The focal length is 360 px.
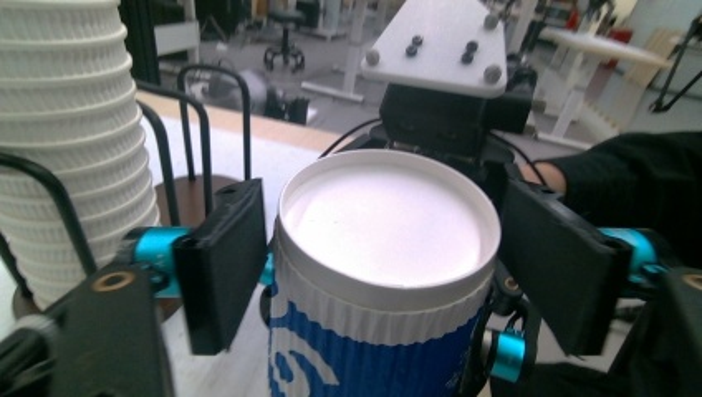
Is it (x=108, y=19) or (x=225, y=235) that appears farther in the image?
(x=108, y=19)

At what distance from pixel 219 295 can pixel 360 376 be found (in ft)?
0.119

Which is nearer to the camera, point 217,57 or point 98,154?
point 98,154

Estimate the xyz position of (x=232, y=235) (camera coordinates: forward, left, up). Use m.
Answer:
(0.078, 0.026, -0.009)

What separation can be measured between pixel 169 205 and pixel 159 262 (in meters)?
0.188

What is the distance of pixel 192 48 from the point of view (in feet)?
8.128

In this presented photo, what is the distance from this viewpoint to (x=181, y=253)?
2.71 inches

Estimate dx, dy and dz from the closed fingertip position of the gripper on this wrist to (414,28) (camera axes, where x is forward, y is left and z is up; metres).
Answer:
(0.027, -0.015, 0.072)

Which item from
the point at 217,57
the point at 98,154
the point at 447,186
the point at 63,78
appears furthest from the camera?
the point at 217,57

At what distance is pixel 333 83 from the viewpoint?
2957mm

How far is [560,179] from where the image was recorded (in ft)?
0.823

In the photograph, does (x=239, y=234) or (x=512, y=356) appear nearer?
(x=239, y=234)

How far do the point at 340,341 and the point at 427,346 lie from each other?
0.76 inches

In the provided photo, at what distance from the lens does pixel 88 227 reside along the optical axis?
0.619 feet

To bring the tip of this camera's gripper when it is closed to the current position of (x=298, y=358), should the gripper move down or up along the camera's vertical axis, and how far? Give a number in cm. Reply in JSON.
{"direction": "down", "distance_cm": 3.3}

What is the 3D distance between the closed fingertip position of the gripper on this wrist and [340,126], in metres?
2.152

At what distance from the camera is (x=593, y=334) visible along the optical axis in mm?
71

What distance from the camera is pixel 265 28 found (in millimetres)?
3743

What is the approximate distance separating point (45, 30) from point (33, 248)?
0.115 metres

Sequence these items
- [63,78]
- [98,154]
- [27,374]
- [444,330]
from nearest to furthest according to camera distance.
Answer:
[27,374]
[444,330]
[63,78]
[98,154]

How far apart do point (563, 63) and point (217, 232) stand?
3.511 metres

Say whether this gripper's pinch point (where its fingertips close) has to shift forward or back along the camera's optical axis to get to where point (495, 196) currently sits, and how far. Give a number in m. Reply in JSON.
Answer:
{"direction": "forward", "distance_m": 0.050}

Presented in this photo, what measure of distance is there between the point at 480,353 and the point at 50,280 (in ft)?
0.754

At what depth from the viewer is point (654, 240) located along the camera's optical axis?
80 millimetres

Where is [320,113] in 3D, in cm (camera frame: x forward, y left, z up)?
(235.0, 19.3, 54.6)

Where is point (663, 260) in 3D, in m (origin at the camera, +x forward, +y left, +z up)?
(0.075, -0.066, -0.014)

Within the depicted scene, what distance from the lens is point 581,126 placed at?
298.4 cm
